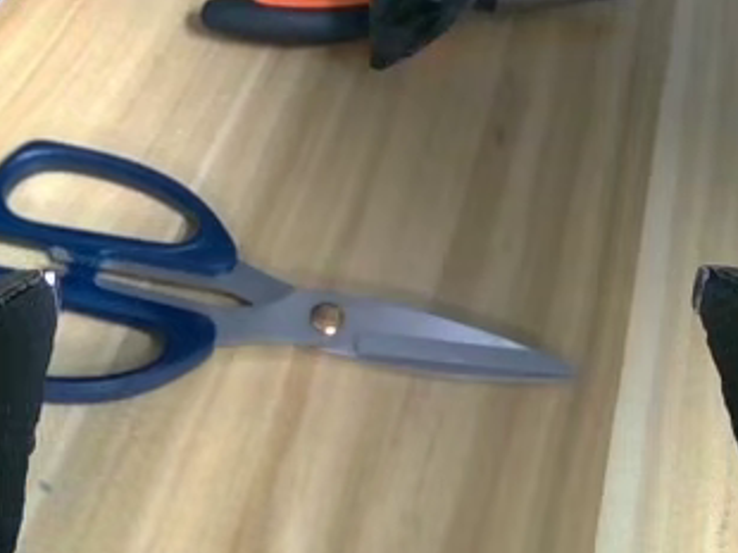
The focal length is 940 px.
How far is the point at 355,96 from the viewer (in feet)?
1.03

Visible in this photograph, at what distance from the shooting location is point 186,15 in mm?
327

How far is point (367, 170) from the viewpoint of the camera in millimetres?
297

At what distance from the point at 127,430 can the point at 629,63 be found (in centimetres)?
21.5

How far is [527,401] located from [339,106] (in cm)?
11.6

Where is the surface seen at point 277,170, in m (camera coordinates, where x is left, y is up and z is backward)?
(0.029, 0.033, -0.293)

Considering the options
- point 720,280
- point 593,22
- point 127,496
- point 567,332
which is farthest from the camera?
point 593,22

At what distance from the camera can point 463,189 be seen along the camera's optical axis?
0.30m

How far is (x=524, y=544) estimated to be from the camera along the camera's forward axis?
0.24m

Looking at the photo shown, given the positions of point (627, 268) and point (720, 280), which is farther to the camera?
point (627, 268)

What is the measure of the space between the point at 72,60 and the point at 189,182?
6.8 centimetres

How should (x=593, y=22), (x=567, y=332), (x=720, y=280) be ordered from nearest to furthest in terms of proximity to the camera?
(x=720, y=280) < (x=567, y=332) < (x=593, y=22)

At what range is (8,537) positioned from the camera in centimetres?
8.5

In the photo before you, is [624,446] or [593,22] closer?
[624,446]

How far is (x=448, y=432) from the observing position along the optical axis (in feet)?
0.83

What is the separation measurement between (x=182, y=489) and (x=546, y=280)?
121 mm

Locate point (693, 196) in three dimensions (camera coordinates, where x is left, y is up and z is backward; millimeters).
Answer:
(-103, 26, -305)

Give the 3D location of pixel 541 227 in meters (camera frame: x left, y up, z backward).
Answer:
(-0.052, 0.015, -0.292)

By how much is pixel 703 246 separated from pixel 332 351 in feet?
0.40

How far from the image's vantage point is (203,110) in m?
0.30

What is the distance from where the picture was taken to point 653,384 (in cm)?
26.6

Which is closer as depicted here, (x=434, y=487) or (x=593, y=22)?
(x=434, y=487)

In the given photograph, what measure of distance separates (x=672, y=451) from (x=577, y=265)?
0.06m
